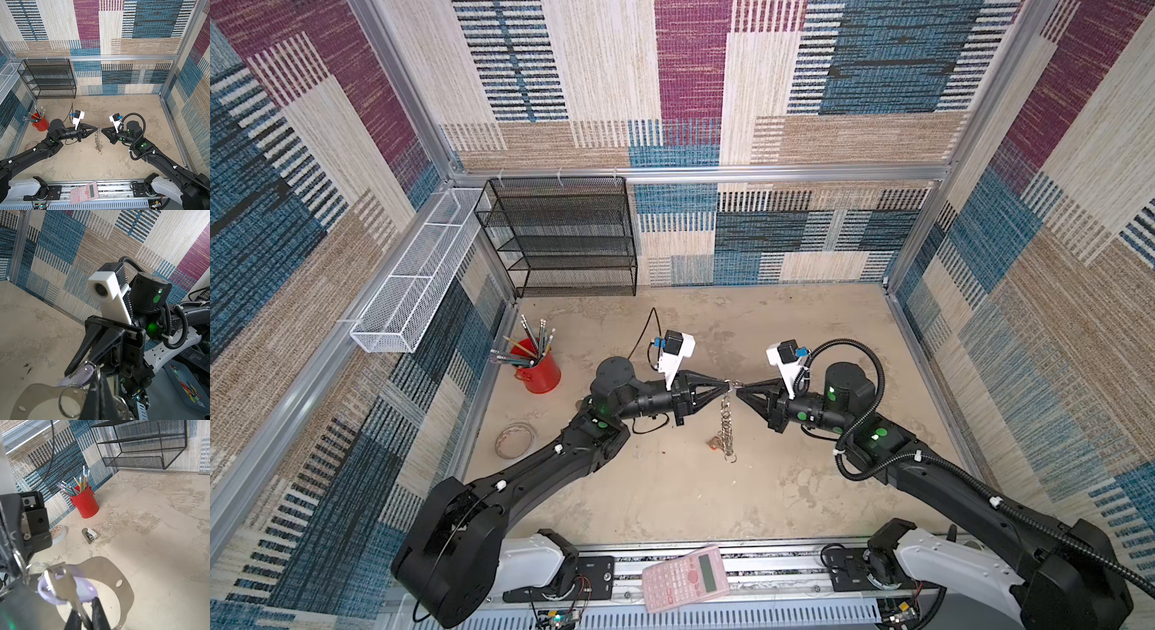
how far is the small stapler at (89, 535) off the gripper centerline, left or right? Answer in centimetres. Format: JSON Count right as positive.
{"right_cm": 0.6}
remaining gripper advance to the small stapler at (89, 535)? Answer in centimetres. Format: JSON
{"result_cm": 36.5}
